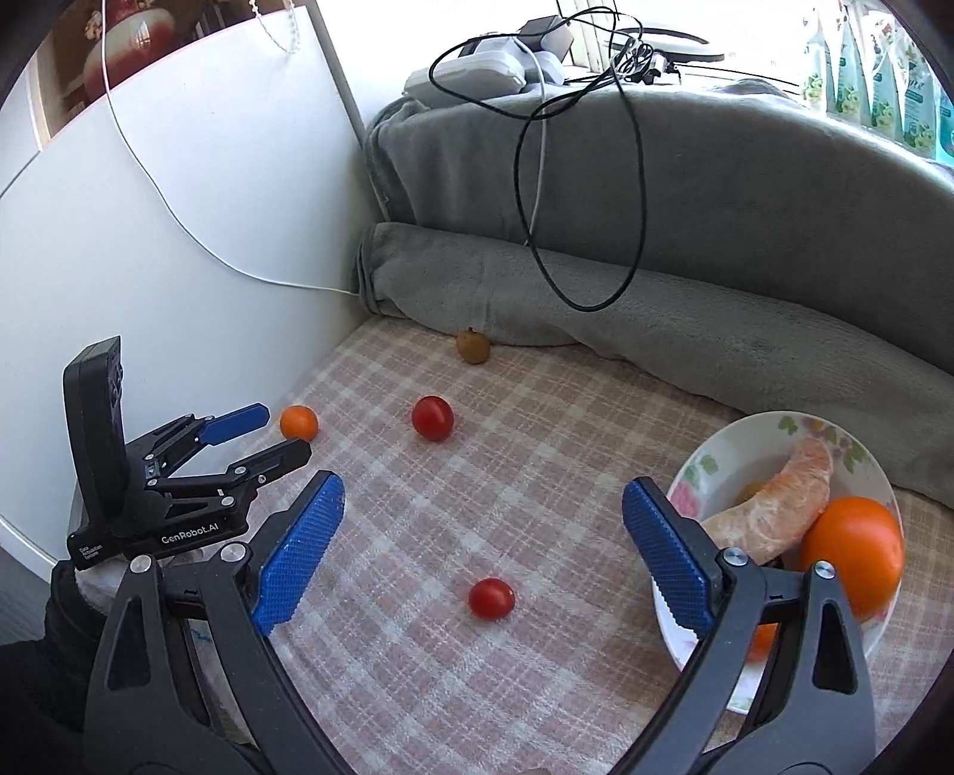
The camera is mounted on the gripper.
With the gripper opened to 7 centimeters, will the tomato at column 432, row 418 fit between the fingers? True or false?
True
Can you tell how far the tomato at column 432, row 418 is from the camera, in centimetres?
26.4
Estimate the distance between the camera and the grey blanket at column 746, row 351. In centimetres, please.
18.6
